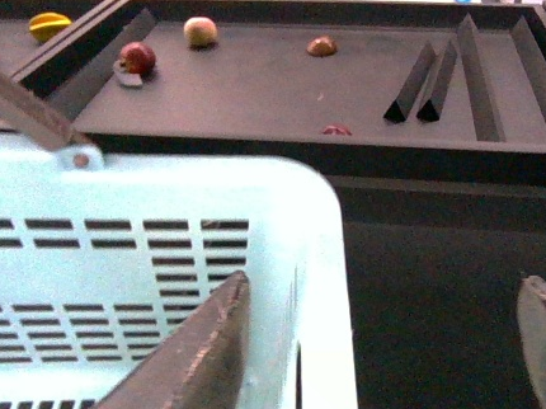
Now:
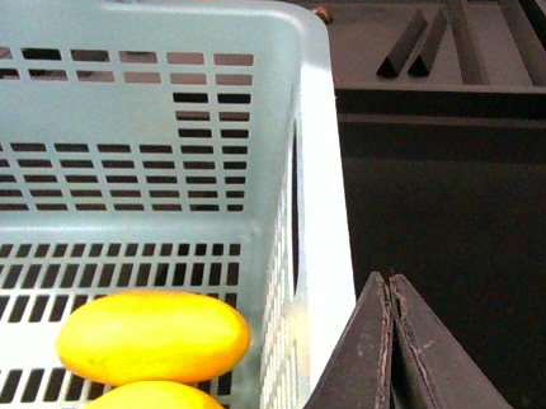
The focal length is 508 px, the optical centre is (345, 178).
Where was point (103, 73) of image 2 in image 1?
[66, 240]
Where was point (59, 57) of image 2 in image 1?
[10, 226]
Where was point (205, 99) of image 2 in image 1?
[190, 263]
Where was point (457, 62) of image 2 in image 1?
[469, 105]
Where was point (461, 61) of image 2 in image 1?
[473, 104]
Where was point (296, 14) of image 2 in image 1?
[301, 184]
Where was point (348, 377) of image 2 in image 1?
on the gripper
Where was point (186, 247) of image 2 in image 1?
hidden
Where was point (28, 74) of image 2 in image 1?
out of view
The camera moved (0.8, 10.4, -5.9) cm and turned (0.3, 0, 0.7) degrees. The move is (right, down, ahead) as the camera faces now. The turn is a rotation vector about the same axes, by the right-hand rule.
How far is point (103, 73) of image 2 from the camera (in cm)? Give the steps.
Match in image 1: (66, 240)
Lens distortion: small
Corrected for the turn = (66, 240) rotated by (-0.3, 0, -0.7) degrees = (67, 246)
Parallax in y = 246 − 73 = 173 px
Pixels from centre = 246 − 178 = 68 px
Depth = (focal length × move down − pixels from centre × move ahead) / parallax = (508 × 10.4 − 68 × (-5.9)) / 173 = (5283.2 − (-401.2)) / 173 = 5684.4 / 173 = 32.9 cm
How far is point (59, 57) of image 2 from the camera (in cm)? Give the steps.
Match in image 1: (10, 226)
Lens distortion: small
Corrected for the turn = (10, 226) rotated by (-0.3, 0, -0.7) degrees = (10, 233)
Parallax in y = 233 − 57 = 176 px
Pixels from centre = 233 − 178 = 55 px
Depth = (focal length × move down − pixels from centre × move ahead) / parallax = (508 × 10.4 − 55 × (-5.9)) / 176 = (5283.2 − (-324.5)) / 176 = 5607.7 / 176 = 31.9 cm
